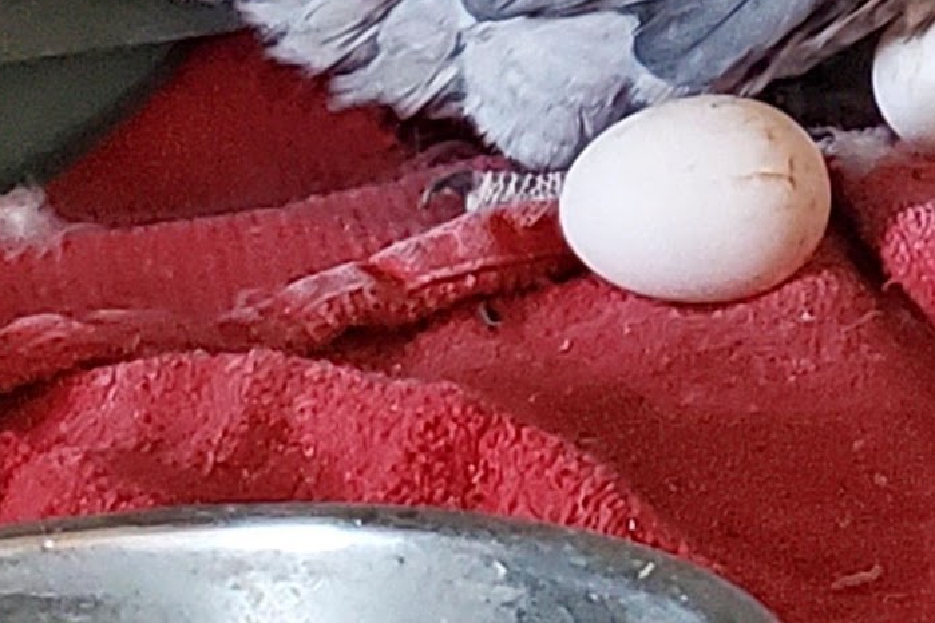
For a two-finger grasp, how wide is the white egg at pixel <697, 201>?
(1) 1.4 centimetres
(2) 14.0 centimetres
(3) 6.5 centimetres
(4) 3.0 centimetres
4
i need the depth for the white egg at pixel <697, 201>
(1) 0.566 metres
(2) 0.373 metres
1
